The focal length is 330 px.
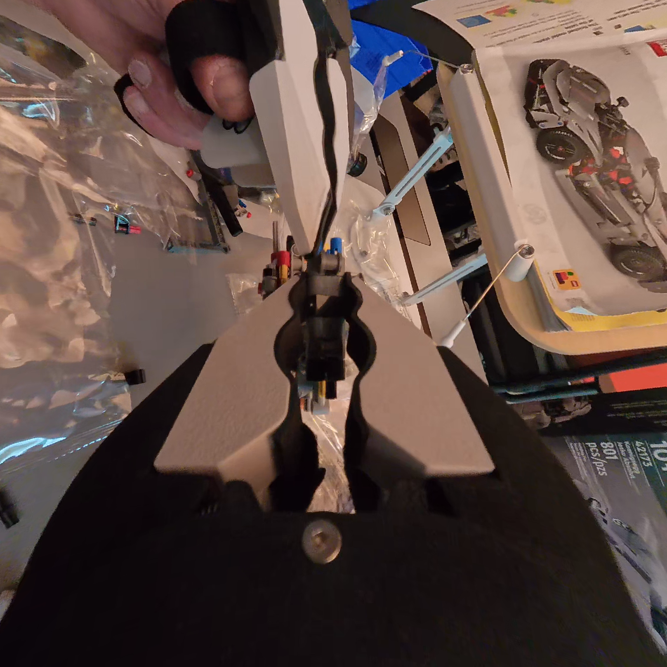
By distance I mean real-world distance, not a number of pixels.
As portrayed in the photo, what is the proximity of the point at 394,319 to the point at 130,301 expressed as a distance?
181 millimetres

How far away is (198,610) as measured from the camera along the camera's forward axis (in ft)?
0.148

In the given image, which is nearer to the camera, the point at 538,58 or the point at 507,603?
the point at 507,603

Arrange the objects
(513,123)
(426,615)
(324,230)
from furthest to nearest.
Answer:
(513,123) → (324,230) → (426,615)

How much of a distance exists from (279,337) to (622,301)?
0.862ft

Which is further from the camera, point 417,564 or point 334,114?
point 334,114

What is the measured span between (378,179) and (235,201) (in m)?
0.302

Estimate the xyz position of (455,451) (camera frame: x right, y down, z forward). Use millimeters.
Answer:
(24, 23, 69)

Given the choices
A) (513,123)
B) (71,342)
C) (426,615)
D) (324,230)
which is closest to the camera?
(426,615)

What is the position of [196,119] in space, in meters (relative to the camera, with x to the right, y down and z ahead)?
(-0.067, -0.106, 0.153)

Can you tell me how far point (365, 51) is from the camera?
1.557ft

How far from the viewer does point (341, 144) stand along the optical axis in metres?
0.146

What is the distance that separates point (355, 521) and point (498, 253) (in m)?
0.268

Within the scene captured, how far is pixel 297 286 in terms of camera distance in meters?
0.120

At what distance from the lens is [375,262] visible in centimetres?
38.7

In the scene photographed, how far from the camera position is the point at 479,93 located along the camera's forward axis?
0.935 feet

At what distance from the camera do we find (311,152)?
0.116 meters

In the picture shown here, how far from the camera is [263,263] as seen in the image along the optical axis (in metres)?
0.292

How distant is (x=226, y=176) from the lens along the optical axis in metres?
0.272

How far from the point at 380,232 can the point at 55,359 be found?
1.166 feet

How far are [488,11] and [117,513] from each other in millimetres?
534

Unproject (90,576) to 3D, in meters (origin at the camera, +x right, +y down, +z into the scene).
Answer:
(-0.036, 0.035, 0.051)

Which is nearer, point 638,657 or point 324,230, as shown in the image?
point 638,657
